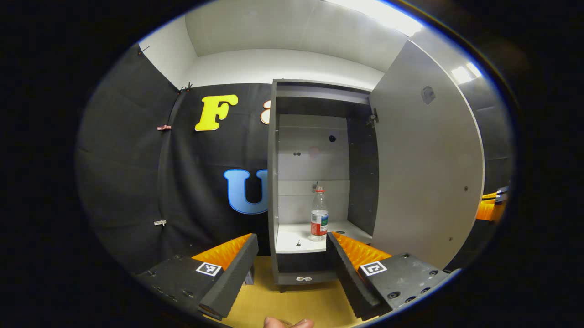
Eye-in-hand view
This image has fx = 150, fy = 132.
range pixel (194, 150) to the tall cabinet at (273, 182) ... 71 cm.
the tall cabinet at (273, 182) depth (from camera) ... 42 cm.
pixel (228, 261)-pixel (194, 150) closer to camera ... Pixel (228, 261).
